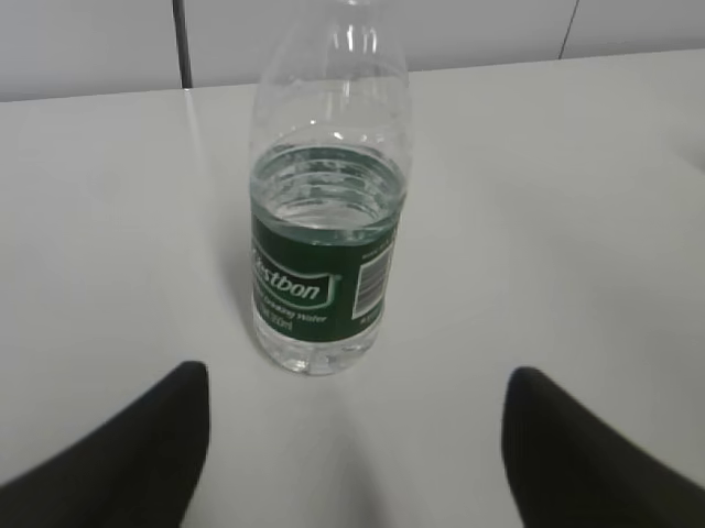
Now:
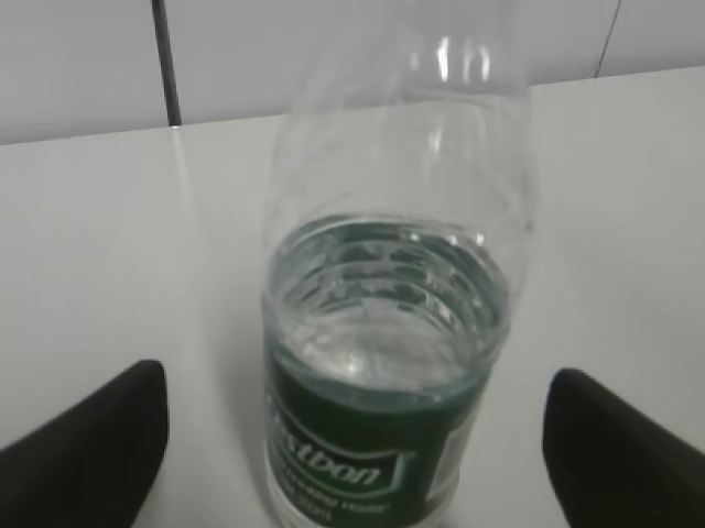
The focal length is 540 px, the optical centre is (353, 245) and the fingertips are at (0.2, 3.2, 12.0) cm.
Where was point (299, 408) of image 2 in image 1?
[271, 248]
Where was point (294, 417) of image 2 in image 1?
[268, 255]
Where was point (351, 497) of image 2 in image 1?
[303, 309]
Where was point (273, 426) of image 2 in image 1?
[256, 269]
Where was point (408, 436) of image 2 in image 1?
[336, 263]
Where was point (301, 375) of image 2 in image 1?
[273, 225]
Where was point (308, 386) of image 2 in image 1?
[277, 231]
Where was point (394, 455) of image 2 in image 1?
[328, 277]
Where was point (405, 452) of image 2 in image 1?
[334, 275]
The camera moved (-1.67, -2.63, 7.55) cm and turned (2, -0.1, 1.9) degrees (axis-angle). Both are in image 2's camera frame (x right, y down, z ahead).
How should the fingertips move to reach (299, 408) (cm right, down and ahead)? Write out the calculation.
Match in image 1: (271, 248)
Lens distortion: small
Corrected for the turn = (271, 248) rotated by (-2, 0.1, -1.9) degrees = (272, 270)
Parallax in y = 270 - 408 = -138 px
Pixels from centre = 270 - 245 = 25 px
Depth = (focal length * move down - pixels from centre * move ahead) / parallax = (540 * (-2.63) - 25 * 7.55) / (-138) = (-1420.2 - 188.75) / (-138) = -1608.95 / (-138) = 11.7 cm
Right of the camera = (x - centre x) * depth / focal length = (299 - 353) * 11.7 / 540 = -1.2 cm
Down from the camera = (y - centre y) * depth / focal length = (408 - 245) * 11.7 / 540 = 3.5 cm
From the fingertips = (right, down, depth) - fingertips = (-1.2, 3.5, 11.7) - (0.2, 3.2, 12.0) = (-1.4, 0.3, -0.3) cm
If I closed now, would that point be between the fingertips? yes
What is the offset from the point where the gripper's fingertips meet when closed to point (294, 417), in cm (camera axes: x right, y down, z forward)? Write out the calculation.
Match in image 1: (268, 255)
Lens distortion: small
Corrected for the turn = (268, 255) rotated by (-2, 0.1, -1.9) degrees = (270, 277)
Parallax in y = 277 - 417 = -140 px
Pixels from centre = 277 - 245 = 32 px
Depth = (focal length * move down - pixels from centre * move ahead) / parallax = (540 * (-2.63) - 32 * 7.55) / (-140) = (-1420.2 - 241.6) / (-140) = -1661.8 / (-140) = 11.9 cm
Right of the camera = (x - centre x) * depth / focal length = (294 - 353) * 11.9 / 540 = -1.3 cm
Down from the camera = (y - centre y) * depth / focal length = (417 - 245) * 11.9 / 540 = 3.8 cm
From the fingertips = (right, down, depth) - fingertips = (-1.3, 3.8, 11.9) - (0.2, 3.2, 12.0) = (-1.5, 0.6, -0.1) cm
If I closed now, would that point be between the fingertips? yes
